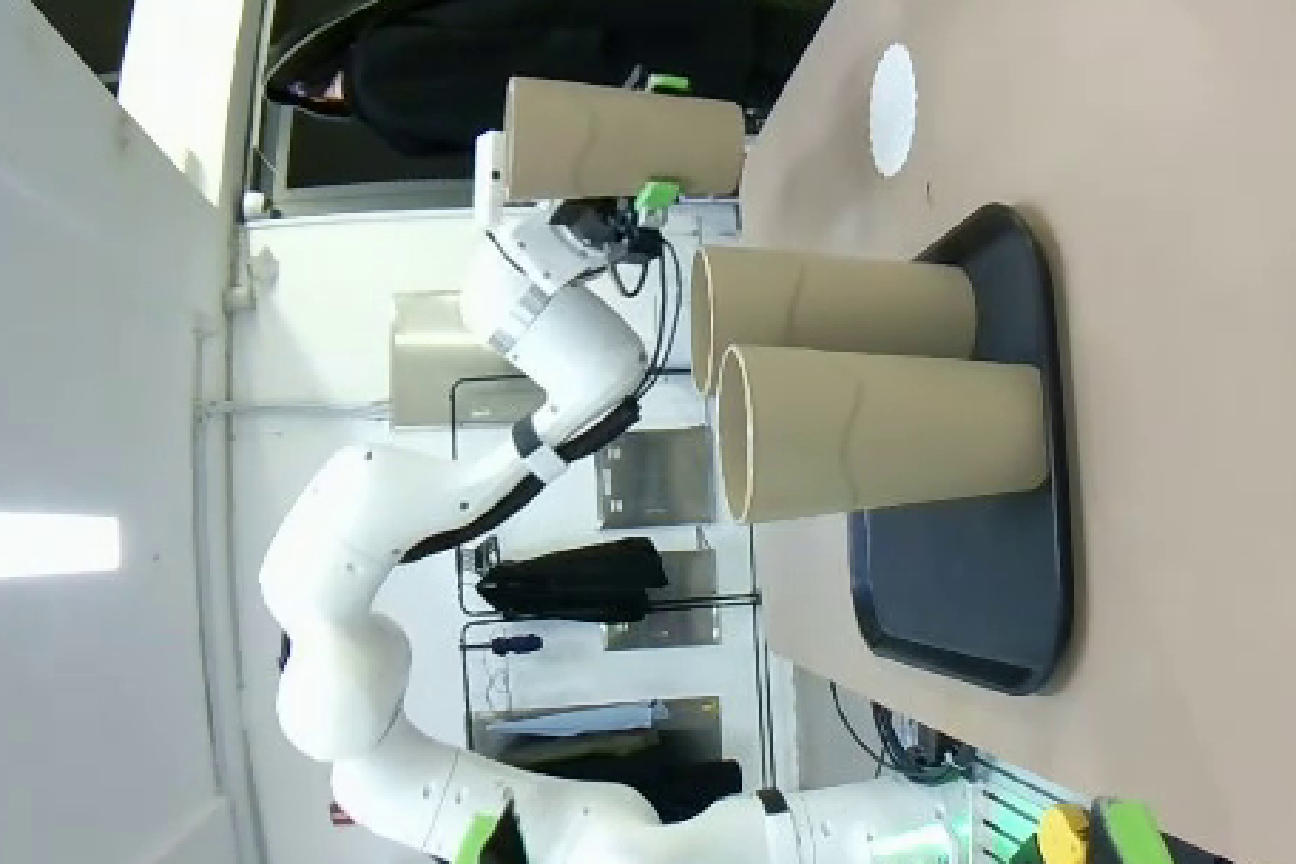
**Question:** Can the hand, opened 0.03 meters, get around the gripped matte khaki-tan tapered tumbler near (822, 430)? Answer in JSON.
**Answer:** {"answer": false}

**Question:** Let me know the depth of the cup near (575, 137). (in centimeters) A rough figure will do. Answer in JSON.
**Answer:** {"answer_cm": 64}

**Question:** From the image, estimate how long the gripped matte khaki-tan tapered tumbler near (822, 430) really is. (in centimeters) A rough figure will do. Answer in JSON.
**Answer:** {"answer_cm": 17}

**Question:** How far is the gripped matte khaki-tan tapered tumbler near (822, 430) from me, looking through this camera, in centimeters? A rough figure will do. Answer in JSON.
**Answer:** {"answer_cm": 46}

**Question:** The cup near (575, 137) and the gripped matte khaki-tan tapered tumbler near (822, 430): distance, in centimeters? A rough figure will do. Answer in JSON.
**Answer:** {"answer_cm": 33}

